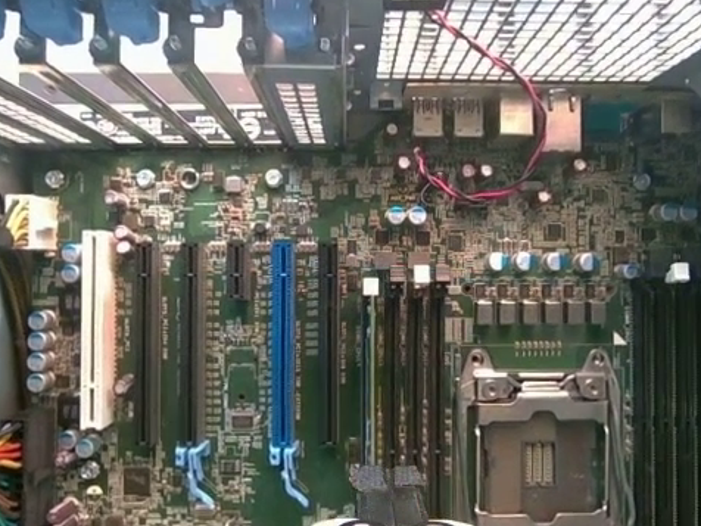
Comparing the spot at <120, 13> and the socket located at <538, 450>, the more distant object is the socket located at <538, 450>.
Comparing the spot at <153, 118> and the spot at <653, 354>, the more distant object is the spot at <653, 354>.
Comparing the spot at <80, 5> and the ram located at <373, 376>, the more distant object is the ram located at <373, 376>.
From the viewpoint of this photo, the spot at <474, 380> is 0.263 meters away.
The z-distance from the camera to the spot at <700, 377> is 0.263 meters.
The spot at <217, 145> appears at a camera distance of 0.263 meters.
